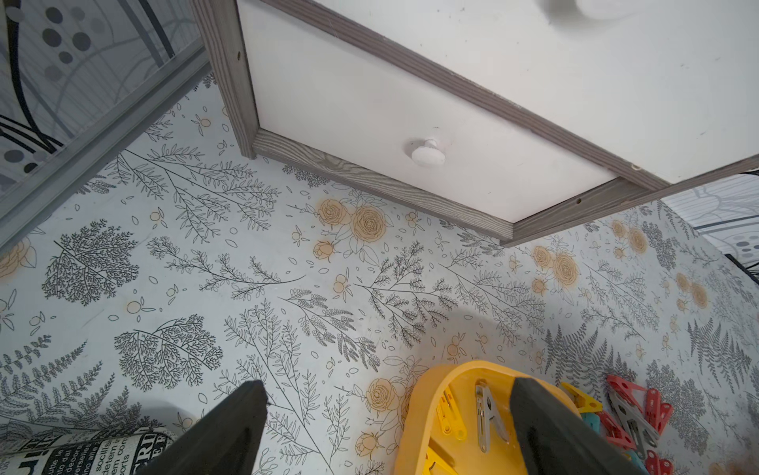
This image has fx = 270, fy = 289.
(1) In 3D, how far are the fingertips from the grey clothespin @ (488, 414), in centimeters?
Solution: Looks like 23.5 cm.
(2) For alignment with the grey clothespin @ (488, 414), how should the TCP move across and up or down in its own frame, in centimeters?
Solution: To center the grey clothespin @ (488, 414) on the tool axis, the gripper moves 10.5 cm to the right and 18.2 cm down.
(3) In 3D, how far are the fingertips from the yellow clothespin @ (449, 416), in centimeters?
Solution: Looks like 20.5 cm.
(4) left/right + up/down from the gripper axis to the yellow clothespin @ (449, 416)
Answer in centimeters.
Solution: You'd move 6.2 cm to the right and 17.1 cm down.
